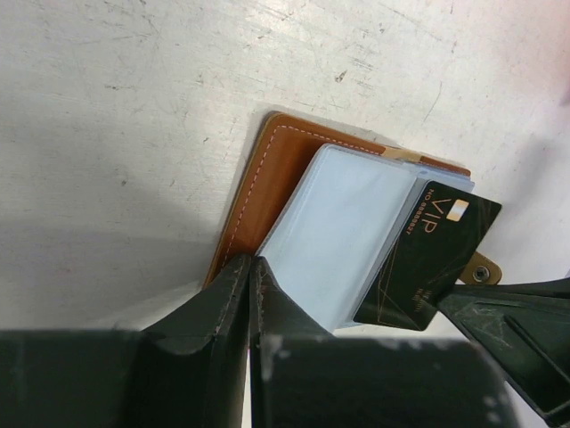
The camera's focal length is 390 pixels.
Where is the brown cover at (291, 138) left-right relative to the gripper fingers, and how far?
Right 0.6 inches.
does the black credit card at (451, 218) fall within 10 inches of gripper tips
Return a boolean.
True
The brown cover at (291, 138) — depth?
Approx. 5.3 inches.
